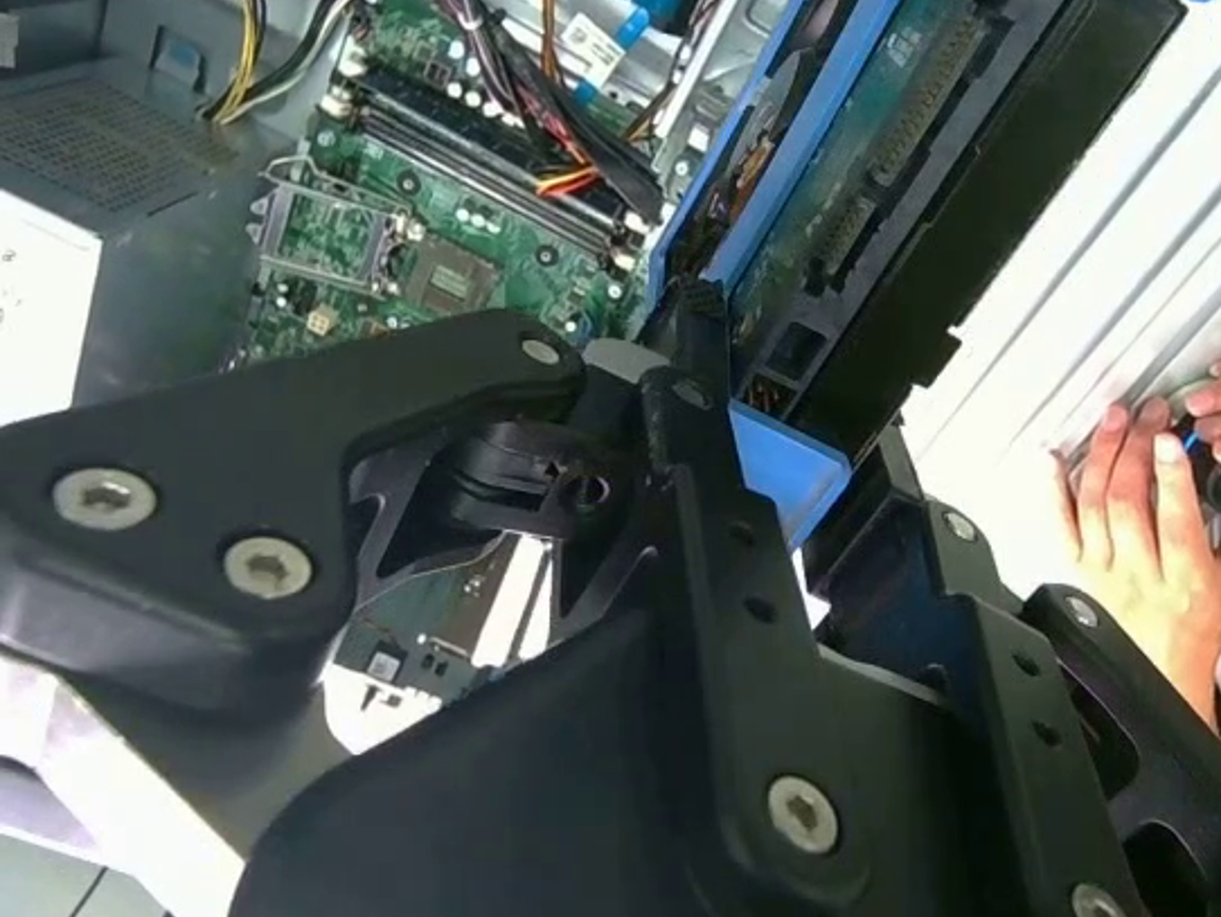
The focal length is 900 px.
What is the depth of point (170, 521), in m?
0.065
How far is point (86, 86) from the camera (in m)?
0.384
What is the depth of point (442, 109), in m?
0.409
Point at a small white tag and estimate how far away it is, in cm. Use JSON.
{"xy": [582, 37], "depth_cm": 36.3}
